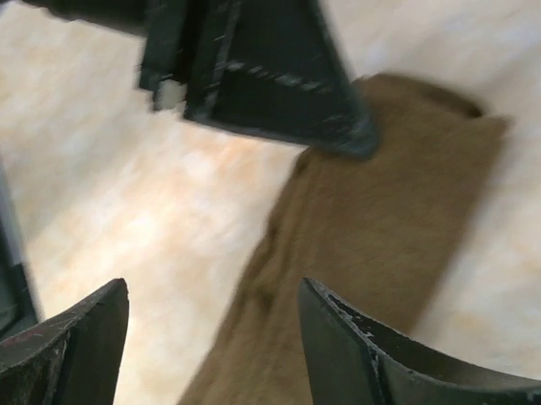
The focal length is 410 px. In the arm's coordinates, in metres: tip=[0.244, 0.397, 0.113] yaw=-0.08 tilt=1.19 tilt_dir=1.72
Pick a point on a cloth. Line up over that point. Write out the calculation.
Cloth: at (368, 217)
Spot straight below the gripper: (274, 302)
Offset right in the image ≈ 0.046 m
Offset up in the image ≈ 0.037 m
Image right, in the arm's axes = (cos(yaw), sin(yaw)) = (cos(-0.08), sin(-0.08)) = (0.997, -0.080)
Image up, in the arm's axes = (-sin(yaw), cos(yaw)) = (0.080, 0.997)
Move = offset right · image right + offset up · image up = 0.046 · (0.997, -0.080) + 0.037 · (0.080, 0.997) = (0.049, 0.033) m
Goal = tip + move = (0.244, 0.397) + (0.049, 0.033) = (0.293, 0.430) m
Length of the move = √(0.049² + 0.033²) = 0.059 m
Lined up before the move (within 0.02 m)? 0.059 ≥ 0.02, so no
